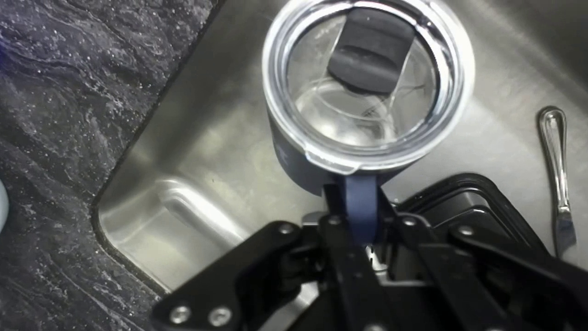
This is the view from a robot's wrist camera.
camera to the knife distance pls
It may not be in the frame, in which case answer skip. Answer: 13.4 inches
Say whether pixel column 474, row 283 sits closer to the lens than pixel column 238, row 241 does. Return a boolean. Answer: true
How far from the camera would you say the blue cup at pixel column 362, row 195 is? It may not be in the frame, in which case answer skip. Answer: 5.7 inches
Depth check: which is nearer the camera, pixel column 209, row 22 or pixel column 308, row 14? Answer: pixel column 308, row 14
distance from camera to the sink at pixel column 220, row 151? It may not be in the frame, in which case answer skip. Answer: 16.8 inches
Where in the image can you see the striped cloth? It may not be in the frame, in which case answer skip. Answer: skip
